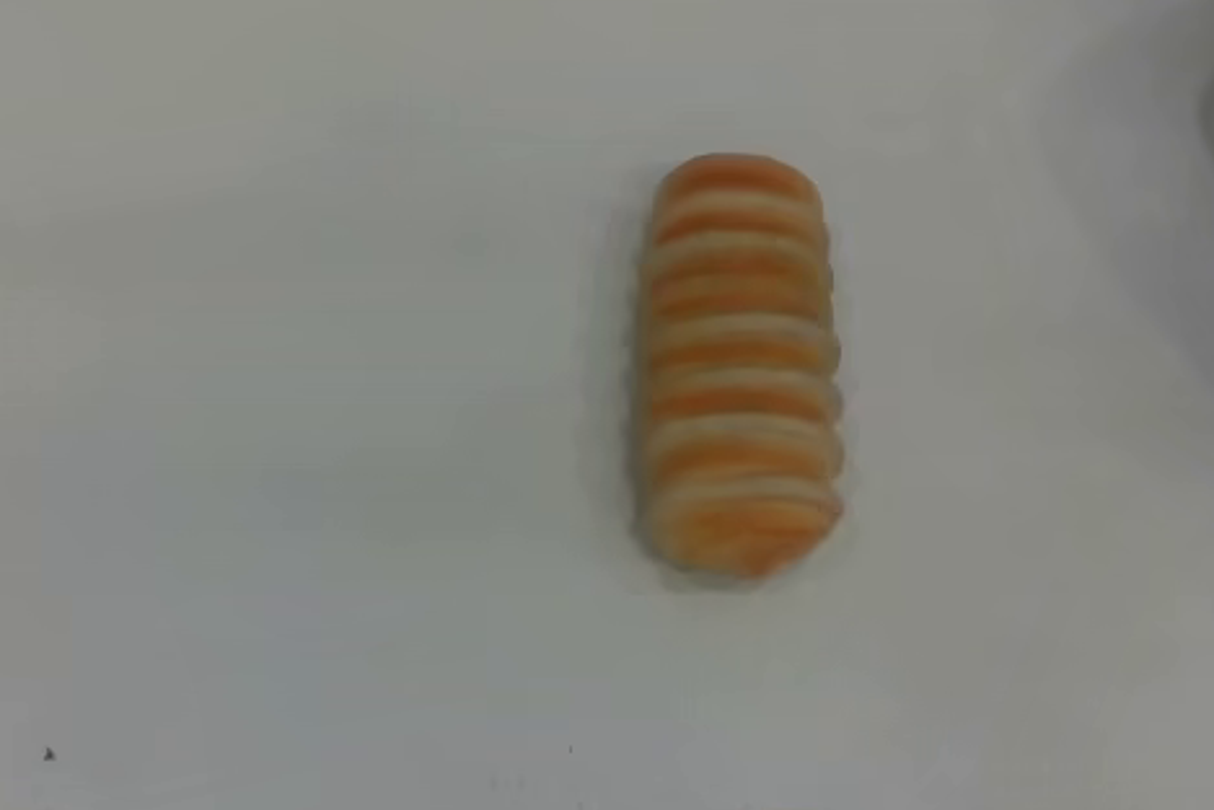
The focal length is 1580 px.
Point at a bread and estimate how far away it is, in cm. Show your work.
Location: (736, 405)
Opposite edges: (640, 366), (837, 366)
Span in the image = 837 - 640 = 197 px
True span ≈ 6.2 cm
Distance from the camera = focal length * true span / span in the image = 1580 * 6.2 / 197 = 49.7 cm
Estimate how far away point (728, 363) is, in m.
0.491
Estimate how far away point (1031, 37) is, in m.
0.593
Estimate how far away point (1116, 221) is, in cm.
56.4
